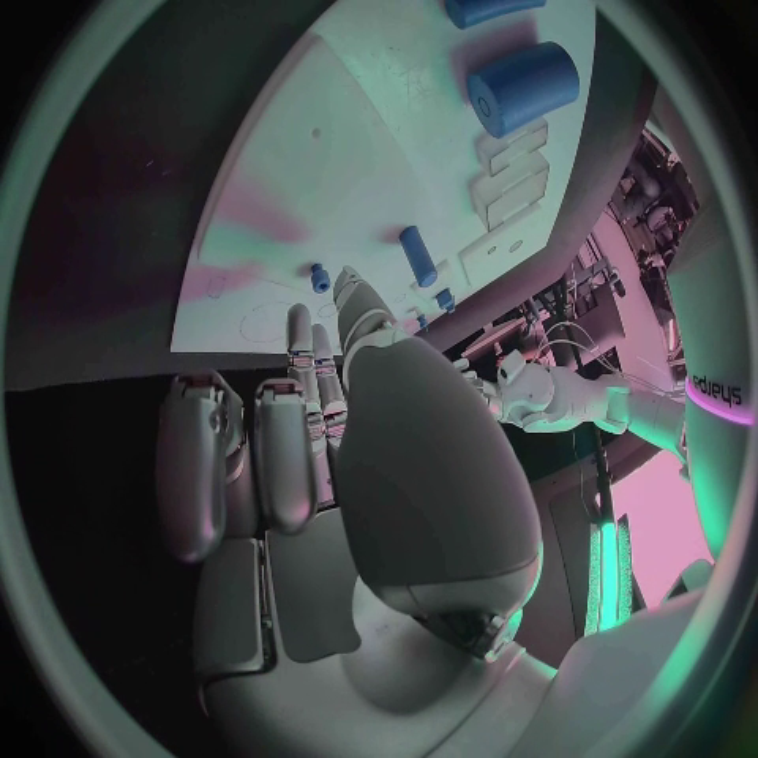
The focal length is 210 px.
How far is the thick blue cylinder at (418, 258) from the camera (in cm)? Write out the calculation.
Real span ≈ 4.1 cm
Opposite edges: (405, 229), (431, 285)
Span in the image = √((431 − 405)² + (285 − 229)²) = 62 px
Distance from the camera = focal length × real span / span in the image = 210 × 4.1 / 62 = 13.9 cm
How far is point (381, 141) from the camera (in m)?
0.091
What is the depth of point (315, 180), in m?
0.099
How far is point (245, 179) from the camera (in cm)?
7.9
